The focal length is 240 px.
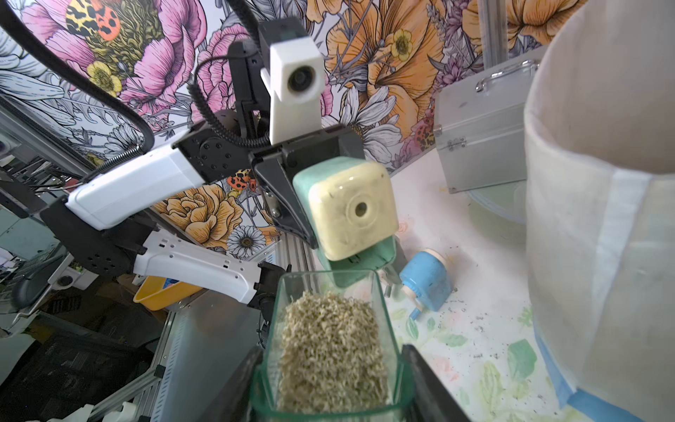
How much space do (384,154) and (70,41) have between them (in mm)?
728

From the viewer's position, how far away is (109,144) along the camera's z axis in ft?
1.818

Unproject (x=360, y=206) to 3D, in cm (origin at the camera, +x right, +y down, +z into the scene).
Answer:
(1.8, -0.8, 14.5)

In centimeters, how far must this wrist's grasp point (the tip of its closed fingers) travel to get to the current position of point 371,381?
2.1

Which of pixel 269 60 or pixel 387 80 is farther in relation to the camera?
pixel 387 80

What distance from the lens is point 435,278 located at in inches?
14.54

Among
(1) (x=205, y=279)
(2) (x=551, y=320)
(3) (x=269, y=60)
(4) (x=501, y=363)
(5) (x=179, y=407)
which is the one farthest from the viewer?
(5) (x=179, y=407)

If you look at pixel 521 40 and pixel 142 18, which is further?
pixel 521 40

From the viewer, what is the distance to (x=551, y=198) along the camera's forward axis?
5.91 inches

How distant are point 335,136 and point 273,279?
1.139 ft

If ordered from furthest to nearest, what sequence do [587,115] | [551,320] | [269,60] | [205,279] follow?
[205,279] > [587,115] > [551,320] > [269,60]

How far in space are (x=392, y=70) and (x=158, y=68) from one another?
1.763ft

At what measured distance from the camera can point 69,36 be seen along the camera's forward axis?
45.1cm

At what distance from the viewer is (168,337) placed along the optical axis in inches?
30.03

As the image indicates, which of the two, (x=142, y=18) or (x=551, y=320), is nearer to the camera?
(x=551, y=320)

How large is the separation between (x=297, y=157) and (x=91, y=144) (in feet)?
2.098

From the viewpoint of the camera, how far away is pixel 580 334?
0.536 feet

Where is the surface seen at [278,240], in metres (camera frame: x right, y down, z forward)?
(-0.176, 0.064, 0.789)

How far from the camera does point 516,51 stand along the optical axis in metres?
0.606

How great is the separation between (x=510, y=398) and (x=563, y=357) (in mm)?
157

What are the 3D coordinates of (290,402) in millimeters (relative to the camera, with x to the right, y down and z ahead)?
(-13, 53, 74)

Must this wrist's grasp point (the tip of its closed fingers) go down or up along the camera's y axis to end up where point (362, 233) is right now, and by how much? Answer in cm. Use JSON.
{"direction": "up", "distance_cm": 4.3}

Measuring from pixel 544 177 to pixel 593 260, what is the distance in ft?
0.167

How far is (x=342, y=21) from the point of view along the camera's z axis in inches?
20.87

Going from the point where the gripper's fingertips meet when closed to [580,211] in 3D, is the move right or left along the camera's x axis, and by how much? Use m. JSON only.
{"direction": "right", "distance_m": 0.139}

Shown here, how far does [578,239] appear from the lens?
14.0 cm

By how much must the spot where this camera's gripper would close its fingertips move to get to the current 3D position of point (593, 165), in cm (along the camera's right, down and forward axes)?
(13.2, -7.7, 2.4)
